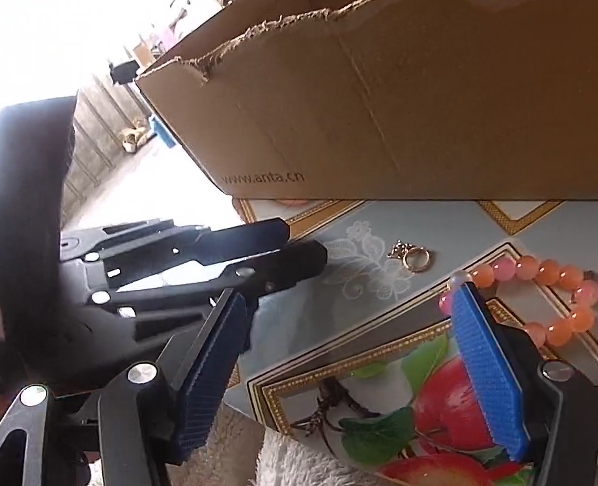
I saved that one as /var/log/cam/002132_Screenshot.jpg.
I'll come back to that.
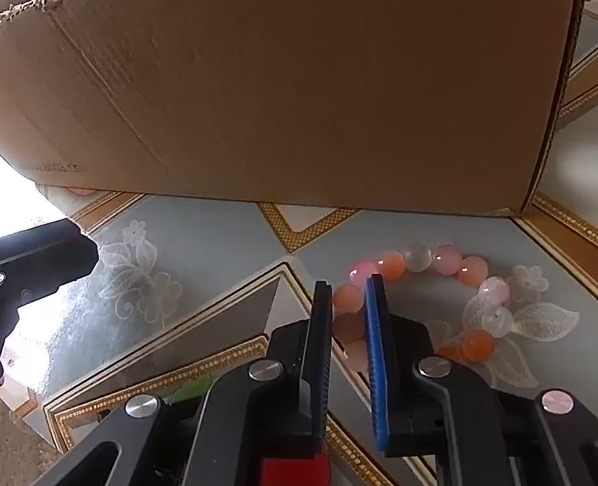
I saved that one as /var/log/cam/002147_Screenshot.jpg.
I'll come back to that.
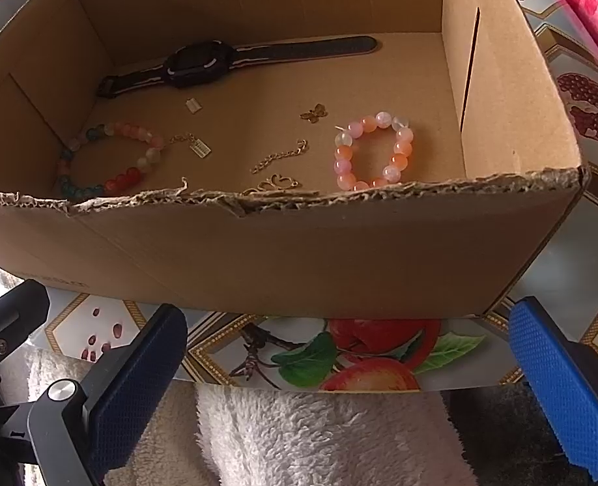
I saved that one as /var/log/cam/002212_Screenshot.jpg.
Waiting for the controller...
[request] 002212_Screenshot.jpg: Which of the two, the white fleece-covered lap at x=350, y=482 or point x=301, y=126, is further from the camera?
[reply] Point x=301, y=126.
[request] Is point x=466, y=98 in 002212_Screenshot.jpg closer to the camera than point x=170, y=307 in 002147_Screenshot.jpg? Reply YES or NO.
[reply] NO.
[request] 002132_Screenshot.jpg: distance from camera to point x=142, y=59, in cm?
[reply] 159 cm.
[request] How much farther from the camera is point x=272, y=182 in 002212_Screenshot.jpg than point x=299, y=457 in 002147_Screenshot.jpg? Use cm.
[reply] 15 cm.
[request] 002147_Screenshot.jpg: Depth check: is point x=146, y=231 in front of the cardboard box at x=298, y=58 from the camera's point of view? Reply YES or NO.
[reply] NO.
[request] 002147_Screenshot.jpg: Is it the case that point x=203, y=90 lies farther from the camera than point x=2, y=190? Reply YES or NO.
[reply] NO.
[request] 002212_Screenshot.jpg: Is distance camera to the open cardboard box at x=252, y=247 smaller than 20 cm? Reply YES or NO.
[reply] YES.
